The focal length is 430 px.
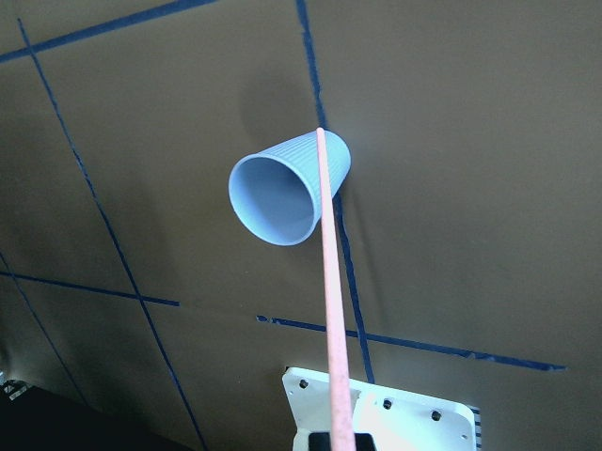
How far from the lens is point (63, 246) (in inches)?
29.75

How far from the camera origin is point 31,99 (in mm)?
605

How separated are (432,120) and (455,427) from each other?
1.193ft

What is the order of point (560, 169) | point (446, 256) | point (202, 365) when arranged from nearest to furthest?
point (560, 169) < point (446, 256) < point (202, 365)

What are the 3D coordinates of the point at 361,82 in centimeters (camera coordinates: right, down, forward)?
(5.2, -12.5, 38.2)

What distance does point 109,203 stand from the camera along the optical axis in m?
0.636

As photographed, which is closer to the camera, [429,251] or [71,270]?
[429,251]

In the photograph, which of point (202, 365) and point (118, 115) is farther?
point (202, 365)

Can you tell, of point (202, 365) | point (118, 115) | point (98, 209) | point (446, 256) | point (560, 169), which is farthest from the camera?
point (202, 365)

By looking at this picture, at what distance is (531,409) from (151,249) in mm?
525

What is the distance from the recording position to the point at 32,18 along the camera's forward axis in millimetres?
529

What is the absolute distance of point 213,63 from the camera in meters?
0.443

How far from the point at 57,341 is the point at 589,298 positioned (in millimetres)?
1008

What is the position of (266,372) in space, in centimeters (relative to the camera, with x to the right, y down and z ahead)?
(-5.4, 22.4, 65.6)

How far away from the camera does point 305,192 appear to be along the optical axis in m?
0.424

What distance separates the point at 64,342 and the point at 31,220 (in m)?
0.330

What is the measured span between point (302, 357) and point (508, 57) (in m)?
0.442

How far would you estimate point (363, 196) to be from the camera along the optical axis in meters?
0.436

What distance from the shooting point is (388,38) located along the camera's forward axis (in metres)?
0.355

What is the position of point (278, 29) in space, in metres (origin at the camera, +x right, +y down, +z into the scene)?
(-0.021, -0.176, 0.394)

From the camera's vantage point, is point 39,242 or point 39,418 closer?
point 39,242

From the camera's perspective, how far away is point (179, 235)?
0.597m

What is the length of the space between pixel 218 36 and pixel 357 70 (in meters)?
0.147
